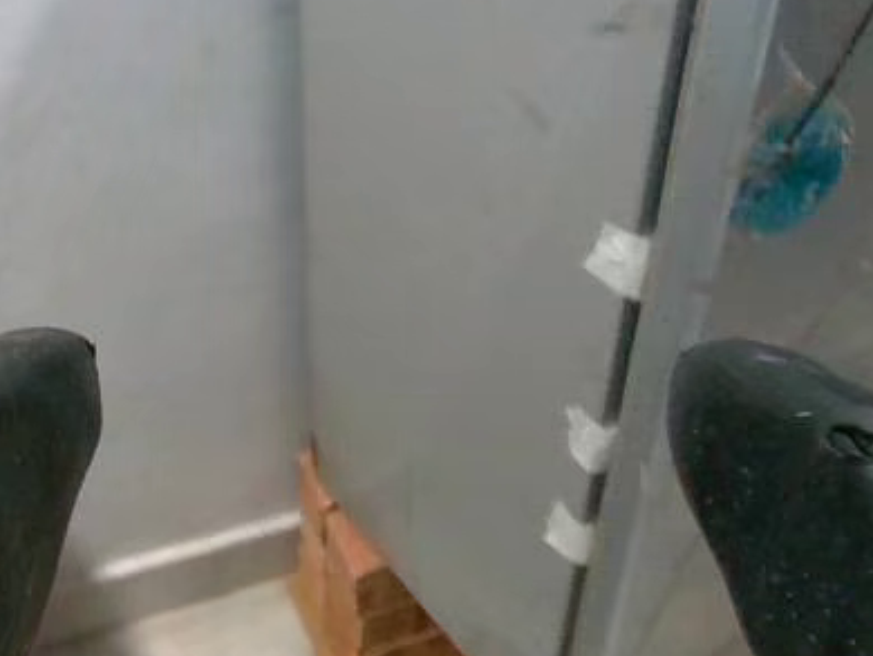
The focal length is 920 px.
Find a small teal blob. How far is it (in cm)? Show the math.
Pixel: (793, 175)
Edges: (760, 234), (824, 106)
Span in the image = √((824 − 760)² + (234 − 106)²) = 143 px
Actual span ≈ 6.7 cm
Distance from the camera = focal length × actual span ÷ span in the image = 920 × 6.7 ÷ 143 = 43.1 cm
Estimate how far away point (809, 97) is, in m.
0.42
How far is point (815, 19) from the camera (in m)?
0.40
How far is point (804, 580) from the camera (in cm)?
7.6
